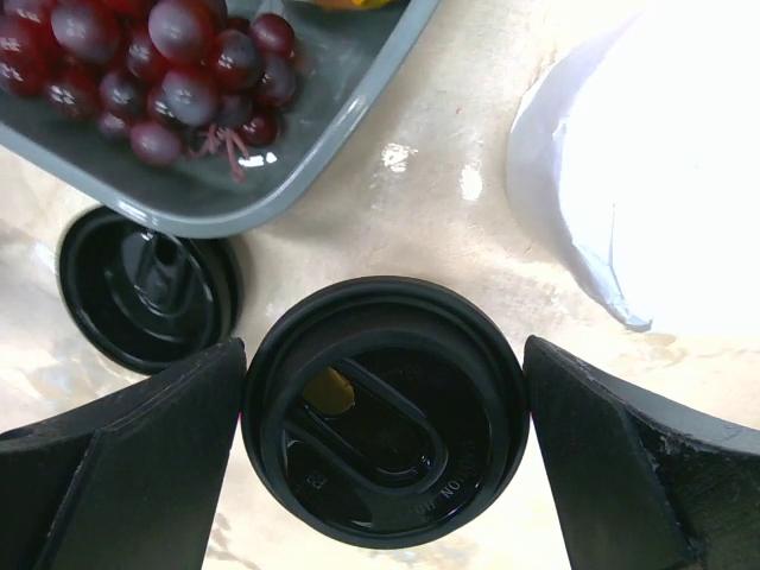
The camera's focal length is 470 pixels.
<question>What's the distance between the gripper's fingertips and the takeout coffee located at (386, 428) (millimeters)? Digits only.</question>
<answer>25</answer>
